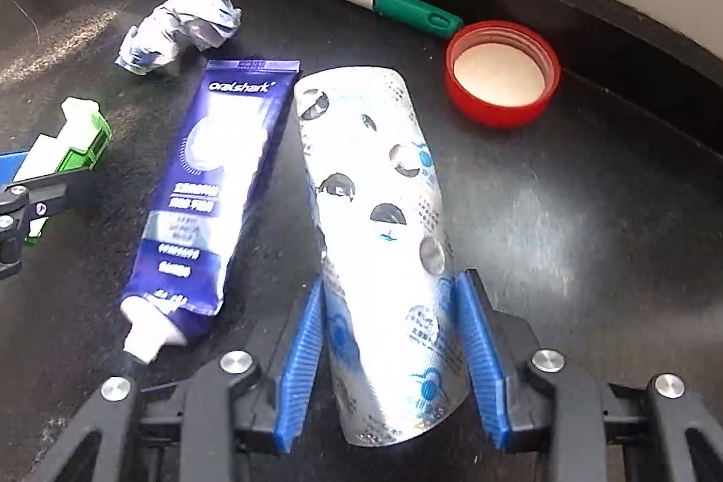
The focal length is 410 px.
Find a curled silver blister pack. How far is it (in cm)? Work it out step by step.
Position in the image: (385, 227)
Edge pixels: (321, 262), (449, 244)
Span in pixels = √((449 − 321)² + (262 − 244)²) = 129 px
Real span ≈ 3.7 cm
Distance = focal length × real span / span in pixels = 410 × 3.7 / 129 = 11.8 cm
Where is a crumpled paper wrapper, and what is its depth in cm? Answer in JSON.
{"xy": [183, 25], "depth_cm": 18.5}
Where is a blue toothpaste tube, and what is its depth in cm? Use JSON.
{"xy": [210, 187], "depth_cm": 16.1}
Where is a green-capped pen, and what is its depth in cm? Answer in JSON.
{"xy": [385, 2], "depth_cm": 19.6}
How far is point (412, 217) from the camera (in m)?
0.113
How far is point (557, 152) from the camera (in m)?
0.170
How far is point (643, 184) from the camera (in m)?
0.161
